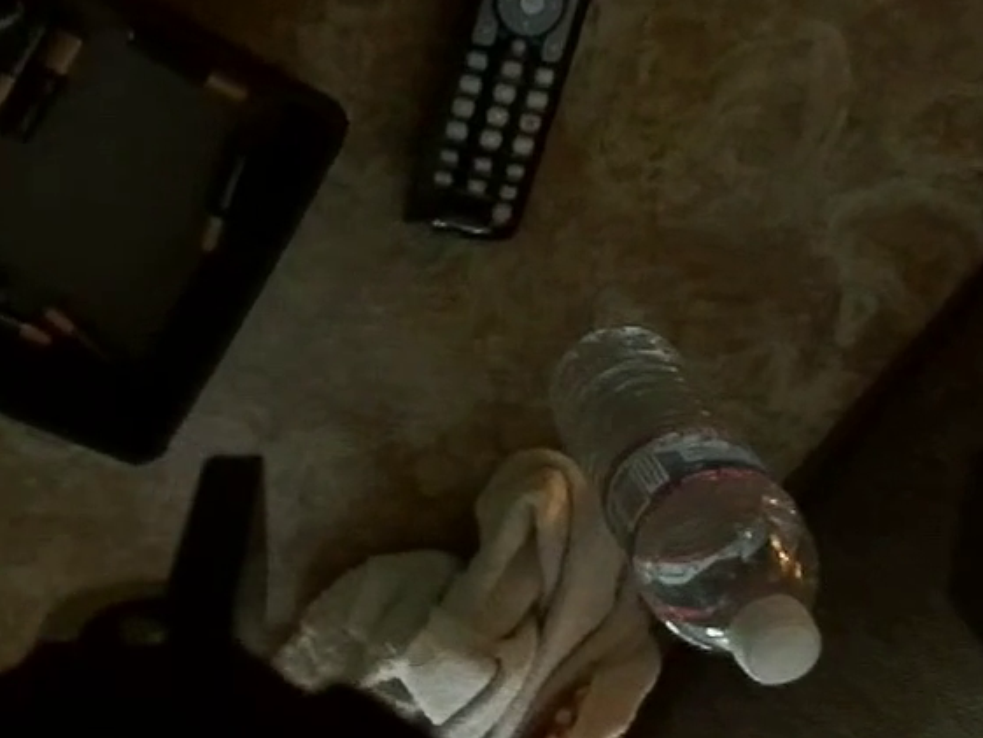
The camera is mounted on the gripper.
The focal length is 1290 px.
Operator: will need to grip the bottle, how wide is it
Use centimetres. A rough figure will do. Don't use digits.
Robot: six centimetres
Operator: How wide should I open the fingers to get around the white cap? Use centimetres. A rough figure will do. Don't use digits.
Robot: three centimetres
